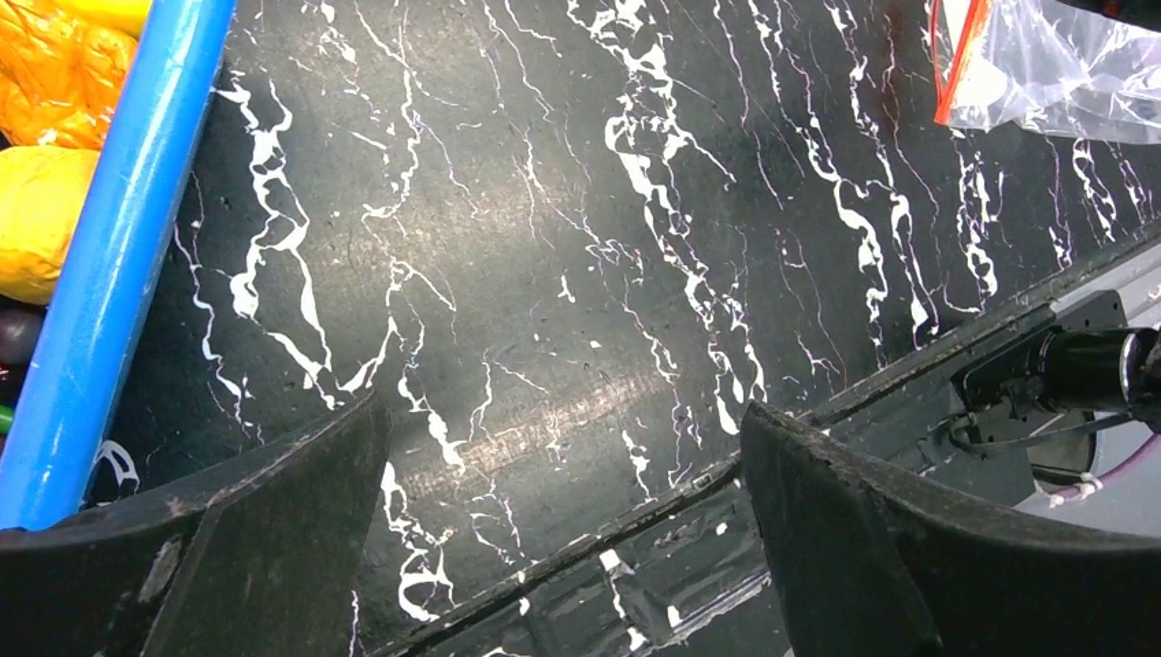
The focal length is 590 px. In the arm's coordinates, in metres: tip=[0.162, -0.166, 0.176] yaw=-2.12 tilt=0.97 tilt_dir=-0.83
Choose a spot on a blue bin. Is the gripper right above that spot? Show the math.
Blue bin: pixel (99, 308)
Going straight down, the gripper lands at: (450, 383)
Error right in the picture ≈ -0.112 m
Error up in the picture ≈ 0.025 m
Picture right, in the arm's axes = (cos(yaw), sin(yaw)) = (cos(-2.12), sin(-2.12)) = (-0.522, -0.853)
Picture up, in the arm's axes = (-sin(yaw), cos(yaw)) = (0.853, -0.522)
Move = error right × picture right + error up × picture up = -0.112 × (-0.522, -0.853) + 0.025 × (0.853, -0.522) = (0.080, 0.082) m
Goal = tip + move = (0.162, -0.166) + (0.080, 0.082) = (0.242, -0.084) m
Length of the move = √(0.080² + 0.082²) = 0.115 m
Lined up (within 0.02 m)? 0.115 ≥ 0.02, so no
